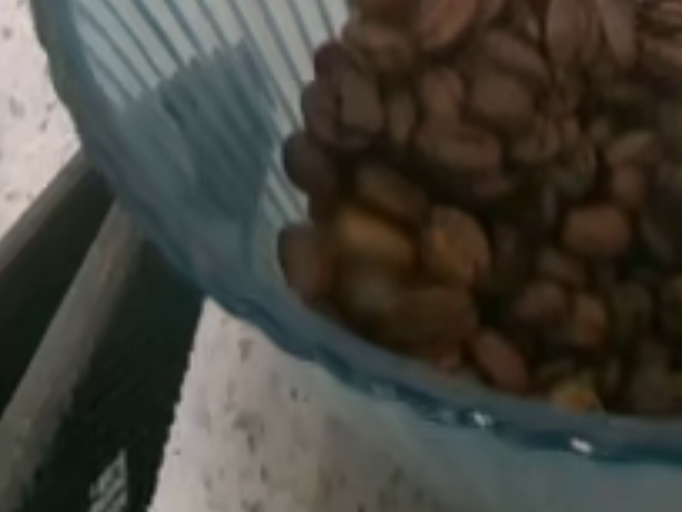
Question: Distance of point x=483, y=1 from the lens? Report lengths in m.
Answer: 0.126 m

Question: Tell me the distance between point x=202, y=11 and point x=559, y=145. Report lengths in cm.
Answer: 4.2 cm

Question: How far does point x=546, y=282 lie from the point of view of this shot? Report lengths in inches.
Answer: 4.7 in

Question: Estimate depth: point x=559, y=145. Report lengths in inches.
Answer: 4.8 in

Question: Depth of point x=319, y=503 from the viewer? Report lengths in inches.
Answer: 6.4 in

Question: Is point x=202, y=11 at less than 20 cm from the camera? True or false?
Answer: true

